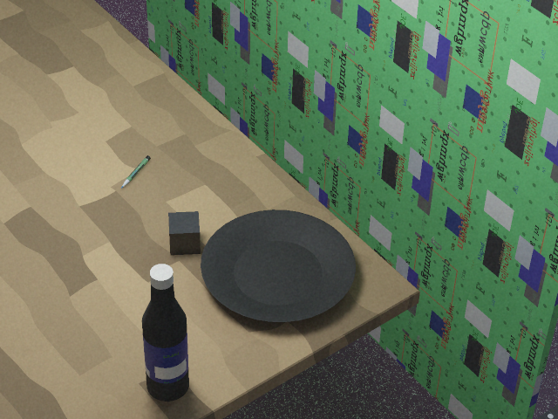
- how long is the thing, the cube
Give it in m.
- 0.06 meters
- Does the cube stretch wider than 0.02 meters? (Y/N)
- Y
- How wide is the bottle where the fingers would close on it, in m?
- 0.06 meters
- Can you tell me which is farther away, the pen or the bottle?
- the pen
